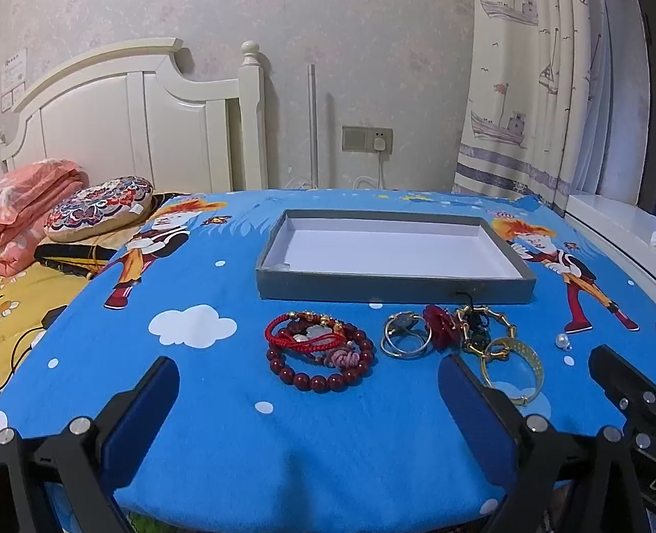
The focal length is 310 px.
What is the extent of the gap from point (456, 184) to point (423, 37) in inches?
21.39

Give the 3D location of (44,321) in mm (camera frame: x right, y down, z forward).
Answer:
(-573, 111, 434)

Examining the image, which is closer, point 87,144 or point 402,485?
point 402,485

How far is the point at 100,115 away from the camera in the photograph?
2.894 ft

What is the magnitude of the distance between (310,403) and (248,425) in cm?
4.5

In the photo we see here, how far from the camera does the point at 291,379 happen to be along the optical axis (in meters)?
0.211

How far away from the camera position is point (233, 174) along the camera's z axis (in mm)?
1044

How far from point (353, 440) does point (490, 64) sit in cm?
92.0

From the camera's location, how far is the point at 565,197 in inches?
20.09

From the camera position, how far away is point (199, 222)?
1.542ft

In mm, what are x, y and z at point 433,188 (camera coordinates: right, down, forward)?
(394, -289, 1102)

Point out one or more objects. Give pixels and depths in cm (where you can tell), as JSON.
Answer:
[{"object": "gold link bracelet", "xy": [483, 326]}, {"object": "pearl", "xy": [563, 342], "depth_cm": 22.8}, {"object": "wall socket", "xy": [366, 140], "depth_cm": 101.9}, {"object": "red cord", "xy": [314, 345]}, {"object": "grey tray", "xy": [392, 287], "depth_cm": 28.7}, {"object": "patterned cushion", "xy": [99, 206], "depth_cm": 66.0}]

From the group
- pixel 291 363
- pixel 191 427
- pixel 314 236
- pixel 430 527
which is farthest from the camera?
pixel 314 236

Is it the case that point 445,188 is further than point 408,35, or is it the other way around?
point 445,188

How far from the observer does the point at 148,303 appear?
0.953ft

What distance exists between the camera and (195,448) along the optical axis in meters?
0.160

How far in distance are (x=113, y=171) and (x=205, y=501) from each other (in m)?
1.286

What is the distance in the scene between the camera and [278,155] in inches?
41.11
